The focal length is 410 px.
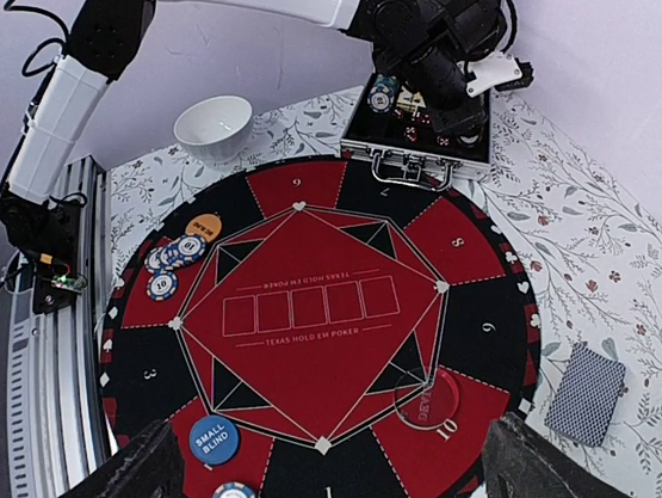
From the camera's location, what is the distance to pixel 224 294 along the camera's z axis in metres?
0.436

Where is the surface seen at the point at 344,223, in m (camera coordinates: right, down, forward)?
(0.016, -0.030, 0.484)

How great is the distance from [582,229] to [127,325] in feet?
1.856

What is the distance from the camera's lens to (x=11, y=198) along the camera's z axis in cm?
36.8

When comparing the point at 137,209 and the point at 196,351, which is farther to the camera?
the point at 137,209

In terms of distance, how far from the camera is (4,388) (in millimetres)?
370

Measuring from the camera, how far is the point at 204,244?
47.2cm

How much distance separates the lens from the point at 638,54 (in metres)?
0.374

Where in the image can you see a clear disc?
[427,401]

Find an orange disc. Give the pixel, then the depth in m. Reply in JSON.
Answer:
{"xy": [203, 227], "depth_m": 0.494}

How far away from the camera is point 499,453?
8.9 cm

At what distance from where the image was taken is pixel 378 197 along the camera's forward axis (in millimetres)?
505

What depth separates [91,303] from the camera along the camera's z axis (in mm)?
441

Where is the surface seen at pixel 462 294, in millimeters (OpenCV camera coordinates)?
(139, 48, 414)

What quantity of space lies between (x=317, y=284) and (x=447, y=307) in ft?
0.459

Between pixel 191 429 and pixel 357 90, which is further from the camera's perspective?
pixel 357 90

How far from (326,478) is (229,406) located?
0.114 metres

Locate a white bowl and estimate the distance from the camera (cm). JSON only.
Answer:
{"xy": [214, 127], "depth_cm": 57.5}

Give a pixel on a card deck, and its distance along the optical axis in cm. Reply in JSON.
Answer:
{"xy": [586, 395], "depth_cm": 31.0}

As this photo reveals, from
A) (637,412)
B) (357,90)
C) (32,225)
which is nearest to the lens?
(637,412)

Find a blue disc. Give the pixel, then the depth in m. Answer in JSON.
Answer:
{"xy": [215, 438], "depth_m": 0.337}

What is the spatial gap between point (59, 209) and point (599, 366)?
2.400ft
